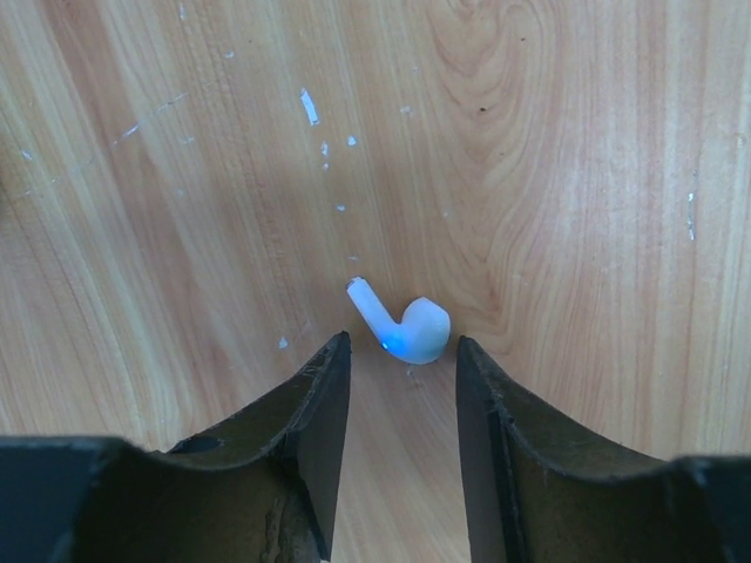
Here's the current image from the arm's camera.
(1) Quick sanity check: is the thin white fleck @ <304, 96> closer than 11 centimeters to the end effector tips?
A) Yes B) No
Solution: A
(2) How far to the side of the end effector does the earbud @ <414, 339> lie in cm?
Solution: 0.3 centimeters right
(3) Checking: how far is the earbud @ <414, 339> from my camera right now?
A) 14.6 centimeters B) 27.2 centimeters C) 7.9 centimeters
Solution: A
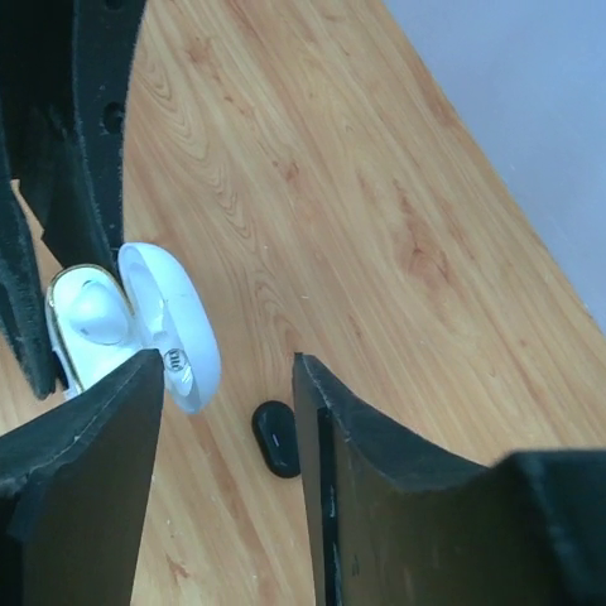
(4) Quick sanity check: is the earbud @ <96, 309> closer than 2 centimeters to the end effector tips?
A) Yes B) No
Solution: B
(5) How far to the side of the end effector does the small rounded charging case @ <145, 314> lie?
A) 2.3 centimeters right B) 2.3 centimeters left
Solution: B
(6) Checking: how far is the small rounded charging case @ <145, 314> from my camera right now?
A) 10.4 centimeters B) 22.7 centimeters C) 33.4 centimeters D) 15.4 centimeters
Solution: D
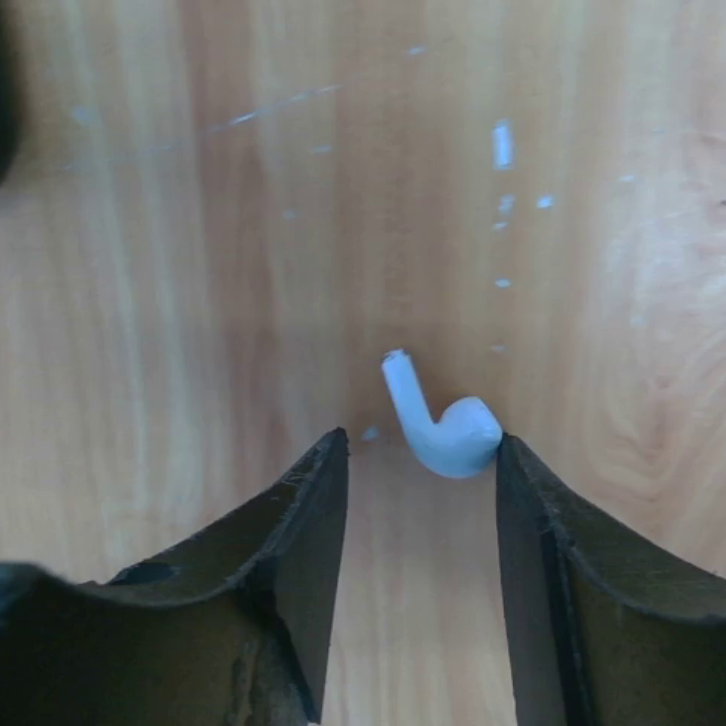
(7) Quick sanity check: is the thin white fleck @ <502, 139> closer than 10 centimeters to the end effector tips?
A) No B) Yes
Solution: B
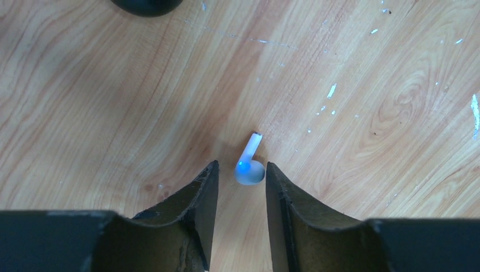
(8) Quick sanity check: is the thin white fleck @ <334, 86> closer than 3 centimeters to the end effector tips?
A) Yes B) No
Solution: B
